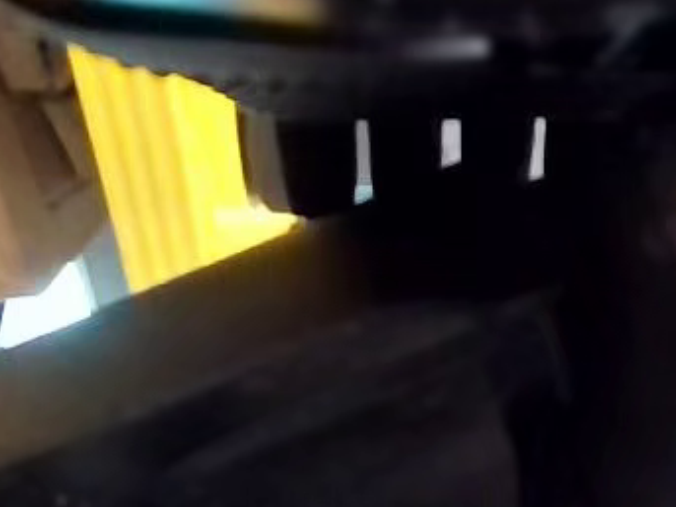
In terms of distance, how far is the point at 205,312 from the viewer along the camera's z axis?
0.277ft

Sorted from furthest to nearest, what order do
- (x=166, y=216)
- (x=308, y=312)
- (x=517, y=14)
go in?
(x=166, y=216)
(x=308, y=312)
(x=517, y=14)

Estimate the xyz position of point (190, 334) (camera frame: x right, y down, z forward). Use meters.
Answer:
(-0.019, 0.011, 0.082)

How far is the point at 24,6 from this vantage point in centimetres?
6.3

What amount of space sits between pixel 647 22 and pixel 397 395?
5.3cm

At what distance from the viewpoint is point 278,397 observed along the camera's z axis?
0.256 feet

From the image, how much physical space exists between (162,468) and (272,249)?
35mm

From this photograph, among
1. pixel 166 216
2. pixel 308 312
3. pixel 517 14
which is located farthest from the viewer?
pixel 166 216

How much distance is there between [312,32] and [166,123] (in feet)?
0.973

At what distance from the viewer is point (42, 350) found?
0.099 meters

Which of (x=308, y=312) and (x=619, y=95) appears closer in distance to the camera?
(x=619, y=95)

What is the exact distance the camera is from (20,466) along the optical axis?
0.270ft

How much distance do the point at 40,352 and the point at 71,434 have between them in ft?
0.079

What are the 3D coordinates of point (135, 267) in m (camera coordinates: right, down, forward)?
(-0.126, 0.009, 0.404)

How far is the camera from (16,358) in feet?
0.333

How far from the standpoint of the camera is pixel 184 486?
93 mm

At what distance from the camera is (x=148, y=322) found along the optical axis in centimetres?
9.0

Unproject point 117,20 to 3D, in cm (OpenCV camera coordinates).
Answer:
(-2.0, -2.2, 5.8)

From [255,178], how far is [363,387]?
0.043 metres

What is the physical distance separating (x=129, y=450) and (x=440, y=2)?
2.99 inches

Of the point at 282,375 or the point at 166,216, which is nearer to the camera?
the point at 282,375

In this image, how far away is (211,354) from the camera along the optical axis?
0.254 ft

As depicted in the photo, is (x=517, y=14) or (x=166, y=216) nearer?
(x=517, y=14)
